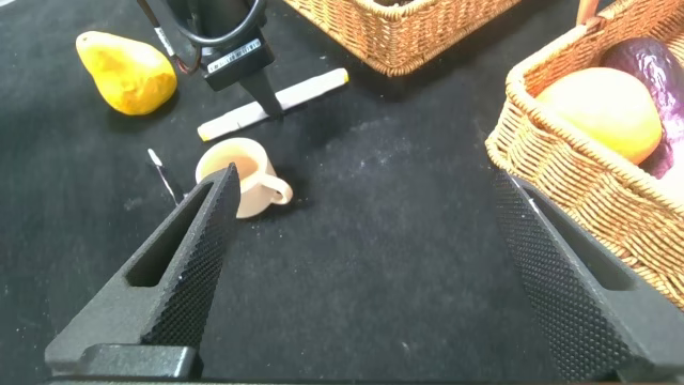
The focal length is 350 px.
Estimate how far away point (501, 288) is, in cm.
22.6
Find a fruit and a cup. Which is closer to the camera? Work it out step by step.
Fruit: pixel (129, 67), depth ≈ 32.5 cm
Cup: pixel (264, 188), depth ≈ 26.1 cm
Comparison: 26.1 < 32.5
Closer to the camera: cup
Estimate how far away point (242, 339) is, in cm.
23.2
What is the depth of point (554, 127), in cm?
20.6
